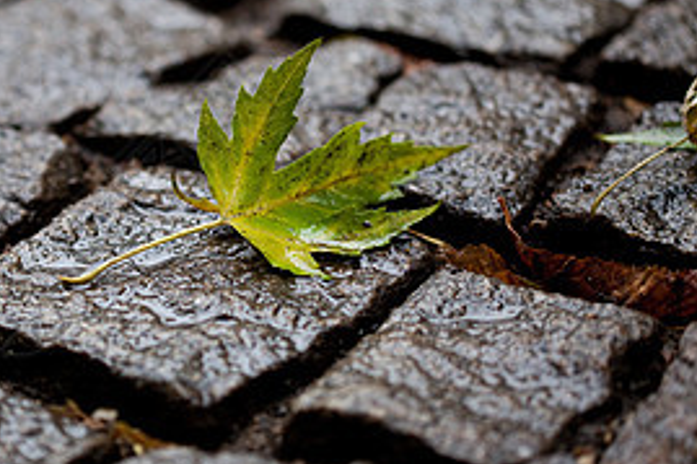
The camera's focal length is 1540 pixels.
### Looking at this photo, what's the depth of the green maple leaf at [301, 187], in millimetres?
~427 millimetres.

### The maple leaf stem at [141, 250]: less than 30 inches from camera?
Yes.

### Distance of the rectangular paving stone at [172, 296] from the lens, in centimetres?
~42.2 centimetres.

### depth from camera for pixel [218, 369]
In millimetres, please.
~397 millimetres.

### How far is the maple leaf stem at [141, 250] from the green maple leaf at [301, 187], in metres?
~0.049 metres.

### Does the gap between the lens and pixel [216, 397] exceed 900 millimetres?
No.

